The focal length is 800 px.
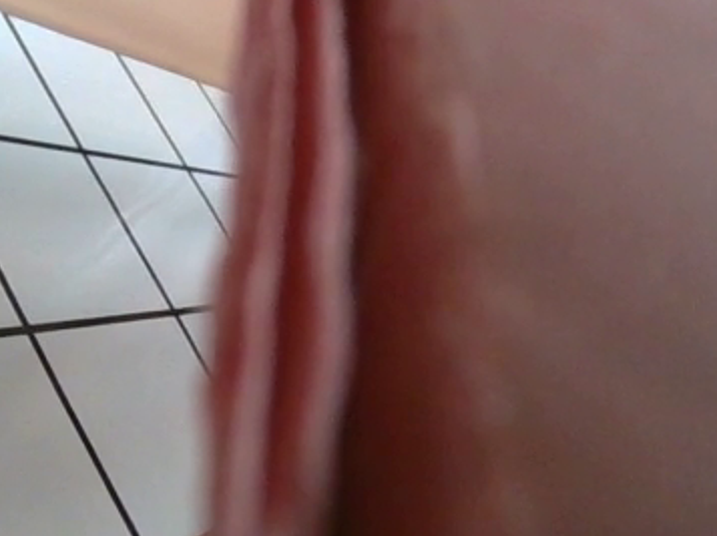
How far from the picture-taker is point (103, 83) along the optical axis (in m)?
0.467

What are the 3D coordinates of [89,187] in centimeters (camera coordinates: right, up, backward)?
(-13.5, 4.0, -38.5)

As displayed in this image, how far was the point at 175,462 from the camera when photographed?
31.3cm

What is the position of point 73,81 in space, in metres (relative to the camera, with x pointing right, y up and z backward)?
(-0.162, 0.106, -0.435)

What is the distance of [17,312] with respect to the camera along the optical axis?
0.942ft

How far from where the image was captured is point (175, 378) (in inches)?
13.70

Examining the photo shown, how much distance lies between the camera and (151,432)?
0.312 m

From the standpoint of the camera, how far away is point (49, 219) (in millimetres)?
339

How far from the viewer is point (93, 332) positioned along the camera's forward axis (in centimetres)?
31.9

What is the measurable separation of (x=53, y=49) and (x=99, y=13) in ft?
0.271

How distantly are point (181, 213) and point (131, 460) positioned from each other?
0.620 ft

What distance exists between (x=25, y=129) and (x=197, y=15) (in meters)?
0.248

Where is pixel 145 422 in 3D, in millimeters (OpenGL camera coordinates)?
(-86, -63, -313)

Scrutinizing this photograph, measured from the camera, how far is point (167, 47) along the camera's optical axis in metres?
0.587

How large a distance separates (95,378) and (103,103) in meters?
0.209

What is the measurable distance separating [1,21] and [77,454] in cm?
26.0

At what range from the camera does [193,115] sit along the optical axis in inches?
21.89
